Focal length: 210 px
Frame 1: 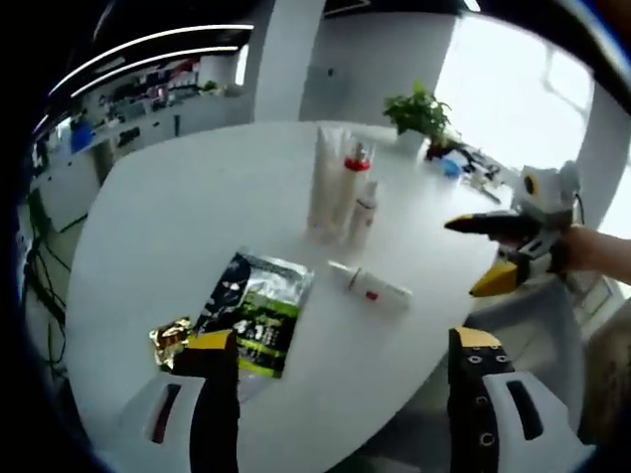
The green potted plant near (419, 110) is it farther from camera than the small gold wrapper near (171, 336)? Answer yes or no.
yes

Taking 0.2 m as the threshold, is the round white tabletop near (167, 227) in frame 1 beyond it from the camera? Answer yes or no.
yes

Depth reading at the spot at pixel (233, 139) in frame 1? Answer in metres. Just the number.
0.724

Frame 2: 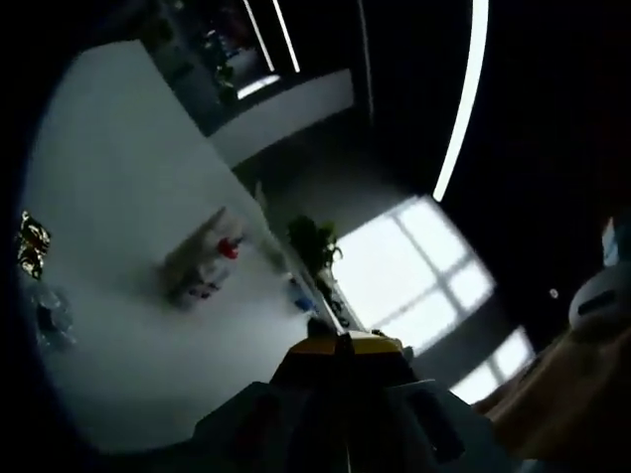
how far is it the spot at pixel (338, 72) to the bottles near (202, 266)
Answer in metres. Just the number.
2.948

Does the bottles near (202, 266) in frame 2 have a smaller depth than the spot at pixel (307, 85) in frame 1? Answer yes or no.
yes

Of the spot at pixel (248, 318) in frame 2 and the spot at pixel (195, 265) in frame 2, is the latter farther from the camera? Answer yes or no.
no

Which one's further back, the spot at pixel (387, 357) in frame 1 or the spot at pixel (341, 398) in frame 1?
spot at pixel (387, 357) in frame 1

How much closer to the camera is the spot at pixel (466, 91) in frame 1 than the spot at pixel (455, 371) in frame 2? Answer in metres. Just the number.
0.242

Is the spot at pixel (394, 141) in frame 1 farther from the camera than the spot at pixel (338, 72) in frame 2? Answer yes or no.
no

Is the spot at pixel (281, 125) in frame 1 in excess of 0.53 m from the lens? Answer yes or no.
yes

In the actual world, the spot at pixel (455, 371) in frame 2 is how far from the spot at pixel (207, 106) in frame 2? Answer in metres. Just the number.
3.266

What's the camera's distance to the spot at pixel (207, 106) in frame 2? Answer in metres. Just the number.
0.967

